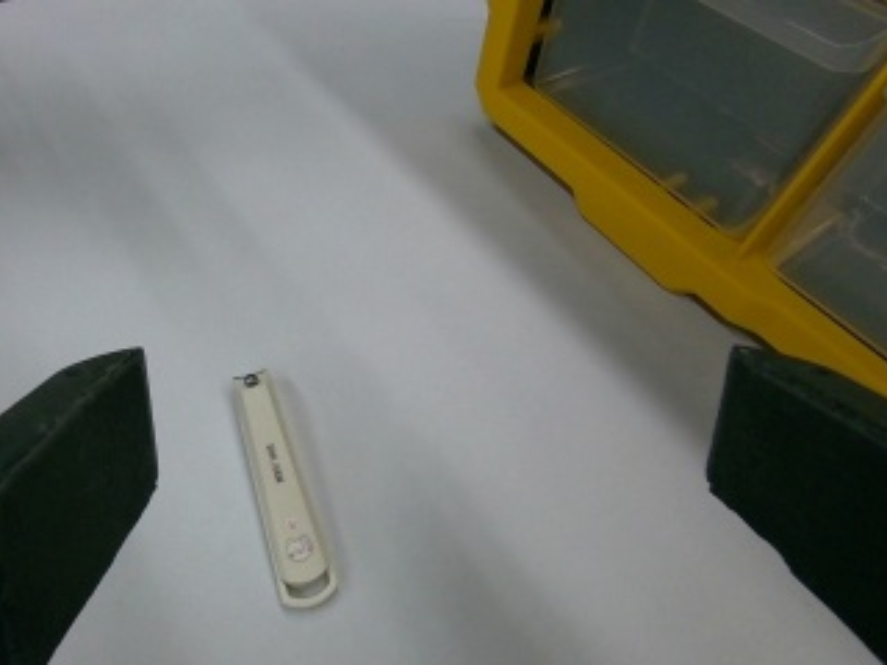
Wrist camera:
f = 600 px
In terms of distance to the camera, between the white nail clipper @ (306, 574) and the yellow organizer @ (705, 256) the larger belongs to the yellow organizer.
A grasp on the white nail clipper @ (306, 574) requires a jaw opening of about 13 millimeters.
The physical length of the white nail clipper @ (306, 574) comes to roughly 67 millimeters.
